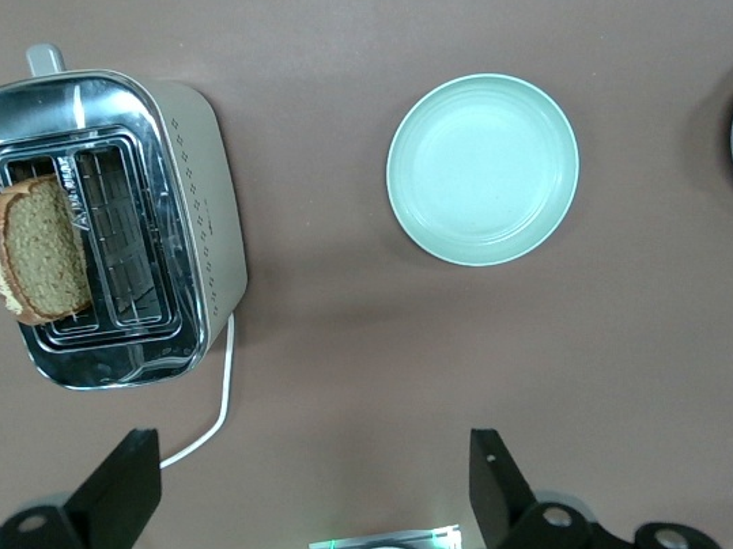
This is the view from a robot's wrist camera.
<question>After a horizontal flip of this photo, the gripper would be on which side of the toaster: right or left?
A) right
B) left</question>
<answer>B) left</answer>
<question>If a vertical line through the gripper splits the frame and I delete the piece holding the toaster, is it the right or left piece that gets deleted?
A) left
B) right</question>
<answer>A) left</answer>
